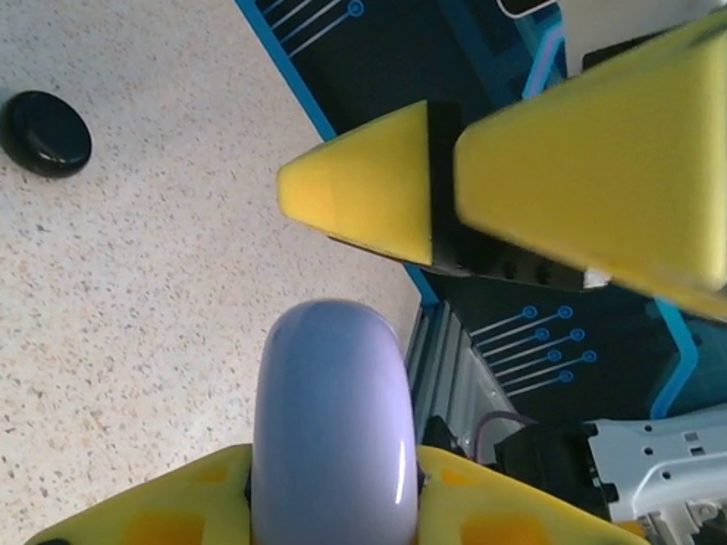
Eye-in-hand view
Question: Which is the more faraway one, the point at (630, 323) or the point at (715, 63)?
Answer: The point at (630, 323)

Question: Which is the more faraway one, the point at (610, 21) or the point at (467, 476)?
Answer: The point at (610, 21)

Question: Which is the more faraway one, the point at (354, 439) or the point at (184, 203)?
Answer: The point at (184, 203)

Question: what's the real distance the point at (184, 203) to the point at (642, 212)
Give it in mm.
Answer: ~350 mm

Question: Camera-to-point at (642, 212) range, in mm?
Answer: ~84 mm

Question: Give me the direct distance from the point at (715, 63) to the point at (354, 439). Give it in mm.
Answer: ~68 mm

